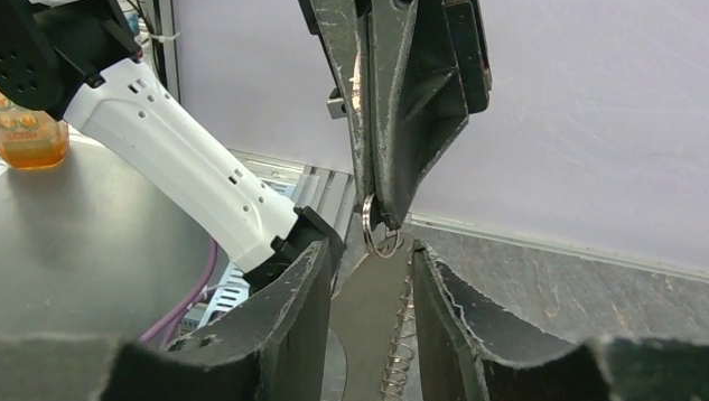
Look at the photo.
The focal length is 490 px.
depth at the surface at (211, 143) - 41.4 cm
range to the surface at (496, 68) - 63.2 cm
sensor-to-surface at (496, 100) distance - 65.7 cm
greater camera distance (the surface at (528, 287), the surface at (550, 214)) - the surface at (550, 214)
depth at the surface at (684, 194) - 69.5 cm
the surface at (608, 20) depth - 57.2 cm
